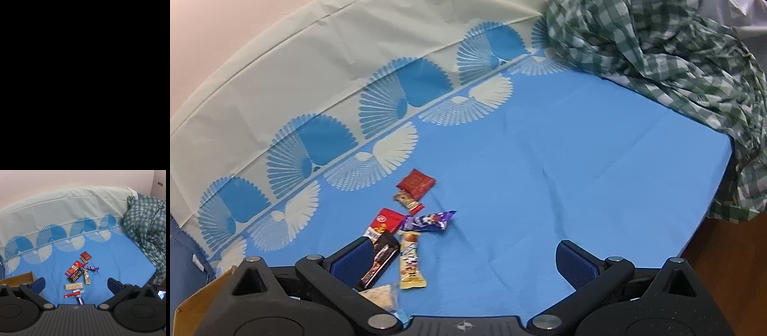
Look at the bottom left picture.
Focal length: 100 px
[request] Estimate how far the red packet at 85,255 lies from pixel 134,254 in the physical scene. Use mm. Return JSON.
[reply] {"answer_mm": 454}
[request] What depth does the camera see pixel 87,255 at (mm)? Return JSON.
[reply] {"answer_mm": 743}
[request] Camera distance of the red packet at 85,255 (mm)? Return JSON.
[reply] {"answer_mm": 741}
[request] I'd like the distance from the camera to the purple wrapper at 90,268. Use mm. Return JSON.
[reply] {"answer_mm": 654}
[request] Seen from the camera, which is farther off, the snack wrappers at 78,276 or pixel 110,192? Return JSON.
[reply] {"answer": "pixel 110,192"}
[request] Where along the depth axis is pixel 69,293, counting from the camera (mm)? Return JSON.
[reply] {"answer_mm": 546}
